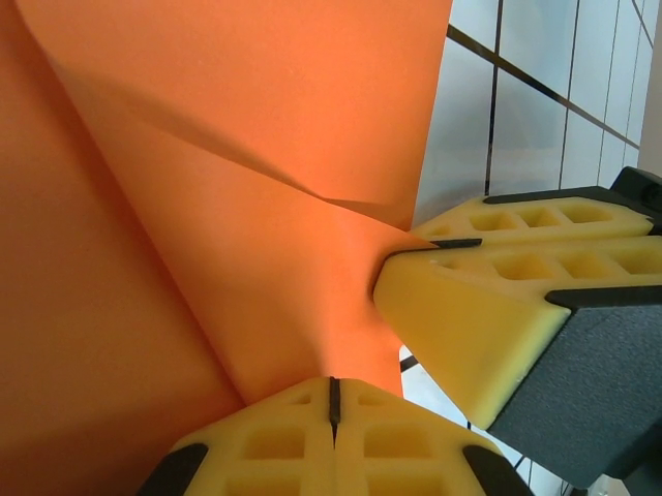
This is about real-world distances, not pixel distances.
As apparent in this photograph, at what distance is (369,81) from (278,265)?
0.050 metres

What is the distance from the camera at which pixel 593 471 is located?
0.094 m

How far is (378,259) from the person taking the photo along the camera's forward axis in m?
0.100

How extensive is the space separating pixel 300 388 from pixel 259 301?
2.2 centimetres

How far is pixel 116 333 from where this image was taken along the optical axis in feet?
0.203

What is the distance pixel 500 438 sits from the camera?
0.090 m

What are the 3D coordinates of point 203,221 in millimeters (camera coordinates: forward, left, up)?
(67, 20, 5)

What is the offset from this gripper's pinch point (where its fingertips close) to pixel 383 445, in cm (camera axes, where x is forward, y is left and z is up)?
(-2.1, -0.8, -0.1)

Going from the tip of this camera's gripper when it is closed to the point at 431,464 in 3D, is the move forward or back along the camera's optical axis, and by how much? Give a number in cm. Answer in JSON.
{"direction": "back", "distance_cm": 3.4}

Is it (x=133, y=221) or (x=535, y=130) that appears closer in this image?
(x=133, y=221)

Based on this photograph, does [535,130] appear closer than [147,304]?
No

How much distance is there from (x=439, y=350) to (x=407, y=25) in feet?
0.266

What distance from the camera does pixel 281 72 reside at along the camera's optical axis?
78 millimetres

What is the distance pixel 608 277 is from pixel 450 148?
0.065 metres

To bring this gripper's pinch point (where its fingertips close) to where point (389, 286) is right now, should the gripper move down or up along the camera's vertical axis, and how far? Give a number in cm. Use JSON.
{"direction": "up", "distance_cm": 2.6}

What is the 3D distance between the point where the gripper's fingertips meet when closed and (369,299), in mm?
25

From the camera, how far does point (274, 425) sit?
71 mm

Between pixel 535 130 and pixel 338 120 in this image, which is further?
pixel 535 130

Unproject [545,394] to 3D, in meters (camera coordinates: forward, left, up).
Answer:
(0.082, -0.044, -0.029)

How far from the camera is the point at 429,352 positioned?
92mm

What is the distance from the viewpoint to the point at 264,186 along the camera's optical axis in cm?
7.5

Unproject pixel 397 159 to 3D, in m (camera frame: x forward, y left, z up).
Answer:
(0.108, -0.018, 0.024)

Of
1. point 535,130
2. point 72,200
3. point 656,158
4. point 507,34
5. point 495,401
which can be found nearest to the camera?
point 72,200

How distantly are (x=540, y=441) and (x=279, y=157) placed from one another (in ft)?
0.273

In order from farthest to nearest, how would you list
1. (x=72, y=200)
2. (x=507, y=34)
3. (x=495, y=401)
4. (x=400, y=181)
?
(x=507, y=34) > (x=400, y=181) > (x=495, y=401) > (x=72, y=200)

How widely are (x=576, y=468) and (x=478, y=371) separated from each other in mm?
37

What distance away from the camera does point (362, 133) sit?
97mm
